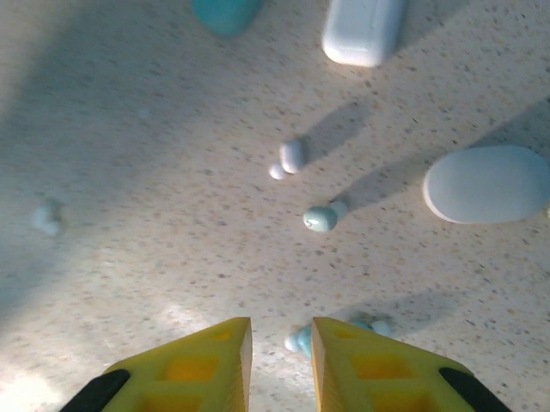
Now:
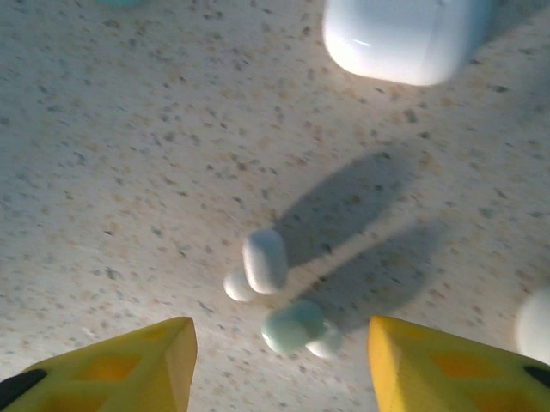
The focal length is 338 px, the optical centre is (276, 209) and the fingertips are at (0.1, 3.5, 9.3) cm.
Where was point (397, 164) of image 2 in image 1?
[361, 108]
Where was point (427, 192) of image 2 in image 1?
[377, 121]
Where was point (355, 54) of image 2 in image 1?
[336, 52]
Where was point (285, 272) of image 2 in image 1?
[302, 163]
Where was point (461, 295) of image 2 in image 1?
[396, 175]
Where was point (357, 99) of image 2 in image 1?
[340, 77]
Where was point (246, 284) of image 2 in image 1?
[281, 168]
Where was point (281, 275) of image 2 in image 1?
[300, 163]
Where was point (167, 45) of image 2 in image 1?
[247, 54]
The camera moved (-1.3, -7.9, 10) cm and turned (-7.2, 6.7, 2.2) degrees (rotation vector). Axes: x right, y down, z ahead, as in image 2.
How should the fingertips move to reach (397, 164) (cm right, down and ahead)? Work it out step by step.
Match in image 1: (361, 108)
Lens distortion: small
Corrected for the turn = (361, 108) rotated by (7.2, -6.7, -2.2) degrees = (318, 60)
Disparity in y = 60 - 164 = -104 px
Pixels from centre = 60 - 209 = -149 px
Depth = (focal length × move down - pixels from centre × move ahead) / disparity = (338 × (-7.9) - (-149) × 10) / (-104) = (-2670.2 - (-1490)) / (-104) = -1180.2 / (-104) = 11.3 cm
Right of the camera = (x - centre x) × depth / focal length = (397 - 276) × 11.3 / 338 = 4.0 cm
Down from the camera = (y - centre y) × depth / focal length = (164 - 209) × 11.3 / 338 = -1.5 cm
Offset = (right, down, depth) - fingertips = (4.0, -1.5, 11.3) - (0.1, 3.5, 9.3) = (3.9, -5.0, 2.0) cm
Would the fingertips close on that exact spot? no
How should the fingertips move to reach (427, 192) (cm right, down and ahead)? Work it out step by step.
Match in image 1: (377, 121)
Lens distortion: small
Corrected for the turn = (377, 121) rotated by (7.2, -6.7, -2.2) degrees = (334, 74)
Disparity in y = 74 - 192 = -118 px
Pixels from centre = 74 - 209 = -135 px
Depth = (focal length × move down - pixels from centre × move ahead) / disparity = (338 × (-7.9) - (-135) × 10) / (-118) = (-2670.2 - (-1350)) / (-118) = -1320.2 / (-118) = 11.2 cm
Right of the camera = (x - centre x) × depth / focal length = (427 - 276) × 11.2 / 338 = 5.0 cm
Down from the camera = (y - centre y) × depth / focal length = (192 - 209) × 11.2 / 338 = -0.6 cm
Offset = (right, down, depth) - fingertips = (5.0, -0.6, 11.2) - (0.1, 3.5, 9.3) = (4.9, -4.1, 1.9) cm
Would the fingertips close on that exact spot? no
